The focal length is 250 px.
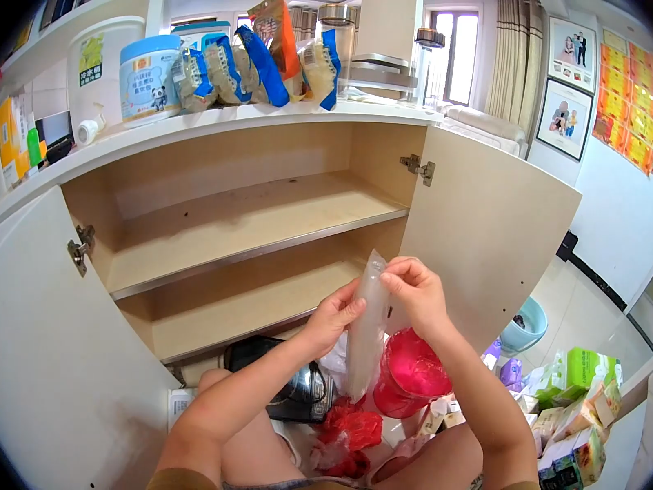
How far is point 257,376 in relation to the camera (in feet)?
0.994

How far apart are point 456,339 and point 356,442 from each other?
1.756 ft

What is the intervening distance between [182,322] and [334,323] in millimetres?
485

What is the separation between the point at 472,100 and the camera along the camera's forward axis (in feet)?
6.274

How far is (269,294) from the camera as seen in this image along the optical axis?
2.335 feet

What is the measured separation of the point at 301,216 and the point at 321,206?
70mm

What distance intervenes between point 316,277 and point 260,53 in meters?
0.648

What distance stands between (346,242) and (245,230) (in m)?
0.452

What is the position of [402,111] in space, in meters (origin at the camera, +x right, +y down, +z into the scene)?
(0.143, -0.258, 0.419)

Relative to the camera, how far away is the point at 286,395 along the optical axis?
2.171 feet

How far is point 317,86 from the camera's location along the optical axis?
0.317m

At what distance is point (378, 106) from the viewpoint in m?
0.394

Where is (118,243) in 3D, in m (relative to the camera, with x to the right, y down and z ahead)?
(-0.496, -0.009, 0.446)

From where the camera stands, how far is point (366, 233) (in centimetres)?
94.5

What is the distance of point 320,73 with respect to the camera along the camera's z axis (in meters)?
0.294

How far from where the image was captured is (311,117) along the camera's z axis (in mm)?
366

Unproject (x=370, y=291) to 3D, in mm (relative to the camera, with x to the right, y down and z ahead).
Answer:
(60, 63, 340)

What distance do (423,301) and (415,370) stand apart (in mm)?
498
